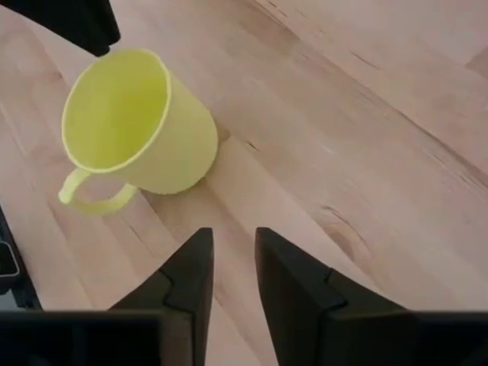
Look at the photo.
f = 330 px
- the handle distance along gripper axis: 14.3 cm
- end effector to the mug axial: 16.6 cm
